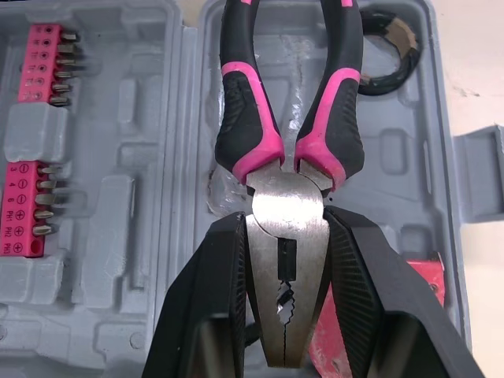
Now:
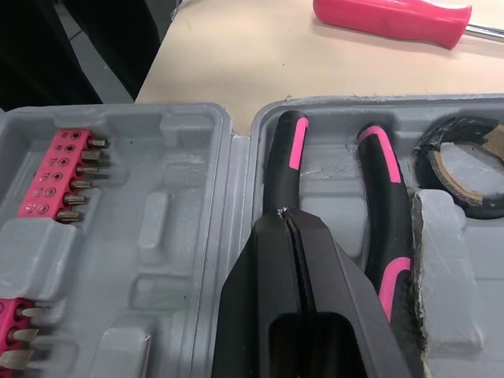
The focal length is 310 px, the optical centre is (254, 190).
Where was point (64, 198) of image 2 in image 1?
[52, 87]
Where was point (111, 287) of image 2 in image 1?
[102, 151]
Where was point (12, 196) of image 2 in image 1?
[7, 86]
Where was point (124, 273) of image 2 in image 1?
[110, 142]
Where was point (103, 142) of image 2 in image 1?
[74, 36]
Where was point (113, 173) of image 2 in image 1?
[88, 64]
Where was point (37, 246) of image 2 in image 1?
[40, 123]
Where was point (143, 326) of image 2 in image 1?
[129, 174]
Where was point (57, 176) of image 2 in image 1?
[41, 68]
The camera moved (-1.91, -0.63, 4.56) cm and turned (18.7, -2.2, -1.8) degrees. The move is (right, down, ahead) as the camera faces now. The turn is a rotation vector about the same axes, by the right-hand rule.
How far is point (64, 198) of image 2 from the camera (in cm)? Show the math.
In image 1: (52, 87)
Lens distortion: small
Without the rotation = (52, 87) rotated by (-18.7, 2.2, 1.8) degrees = (80, 187)
Disparity in x = 80 − 64 = 16 px
Pixels from centre = 80 − 254 = -174 px
Depth = (focal length × move right − pixels from centre × move ahead) / disparity = (310 × (-1.91) − (-174) × 4.56) / 16 = (-592.1 − (-793.44)) / 16 = 201.34 / 16 = 12.6 cm
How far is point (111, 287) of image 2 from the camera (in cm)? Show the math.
In image 1: (102, 151)
Lens distortion: small
Without the rotation = (102, 151) rotated by (-18.7, 2.2, 1.8) degrees = (115, 248)
Disparity in y = 248 − 287 = -39 px
Pixels from centre = 248 − 190 = 58 px
Depth = (focal length × move down − pixels from centre × move ahead) / disparity = (310 × (-0.63) − 58 × 4.56) / (-39) = (-195.3 − 264.48) / (-39) = -459.78 / (-39) = 11.8 cm
